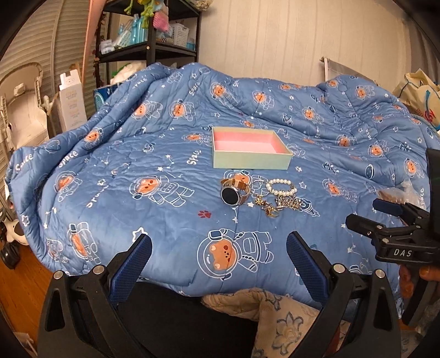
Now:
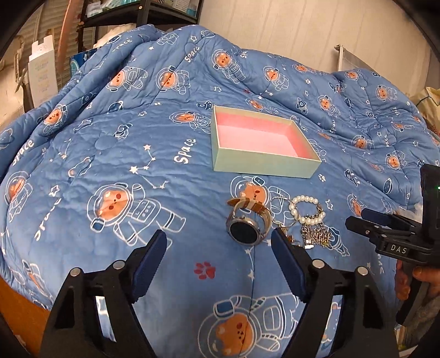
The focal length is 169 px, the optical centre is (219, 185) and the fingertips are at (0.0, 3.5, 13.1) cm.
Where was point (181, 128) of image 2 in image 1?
[190, 144]
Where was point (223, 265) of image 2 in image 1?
[216, 213]
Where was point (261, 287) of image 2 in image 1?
[242, 226]
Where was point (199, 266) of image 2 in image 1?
[201, 212]
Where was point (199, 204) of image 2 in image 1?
[203, 184]
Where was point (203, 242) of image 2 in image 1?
[204, 201]
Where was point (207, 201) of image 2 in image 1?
[208, 182]
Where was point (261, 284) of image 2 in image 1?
[242, 225]
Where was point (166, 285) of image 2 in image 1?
[179, 222]
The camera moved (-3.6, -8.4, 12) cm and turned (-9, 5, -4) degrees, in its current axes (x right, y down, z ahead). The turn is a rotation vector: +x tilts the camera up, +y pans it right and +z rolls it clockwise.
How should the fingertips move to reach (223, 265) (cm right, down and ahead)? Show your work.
In image 1: (216, 213)
Lens distortion: too large to triangulate
Depth by eye ≈ 16.3 cm
Right of the camera ≈ 0.4 cm
Down from the camera ≈ 8.4 cm
Offset = (right, down, depth) - fingertips = (0.4, 8.4, 16.3) - (0.0, 3.5, 13.1) = (0.4, 4.9, 3.2) cm
Would the fingertips close on that exact spot? no
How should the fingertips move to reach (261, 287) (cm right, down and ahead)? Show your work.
In image 1: (242, 226)
Lens distortion: too large to triangulate
Depth by eye ≈ 15.3 cm
Right of the camera ≈ 4.5 cm
Down from the camera ≈ 10.8 cm
Offset = (right, down, depth) - fingertips = (4.5, 10.8, 15.3) - (0.0, 3.5, 13.1) = (4.5, 7.3, 2.2) cm
Would the fingertips close on that exact spot? no
